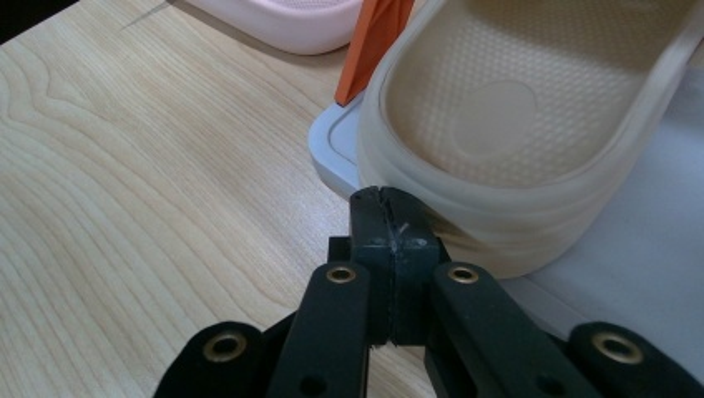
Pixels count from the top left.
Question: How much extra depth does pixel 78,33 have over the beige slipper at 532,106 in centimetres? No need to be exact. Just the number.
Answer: 14

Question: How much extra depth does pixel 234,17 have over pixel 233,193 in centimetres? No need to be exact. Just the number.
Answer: 5

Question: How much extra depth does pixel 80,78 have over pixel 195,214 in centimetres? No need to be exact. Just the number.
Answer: 7

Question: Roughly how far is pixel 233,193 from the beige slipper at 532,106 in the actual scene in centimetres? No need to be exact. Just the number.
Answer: 13

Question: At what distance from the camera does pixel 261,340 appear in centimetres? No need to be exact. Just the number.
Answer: 6

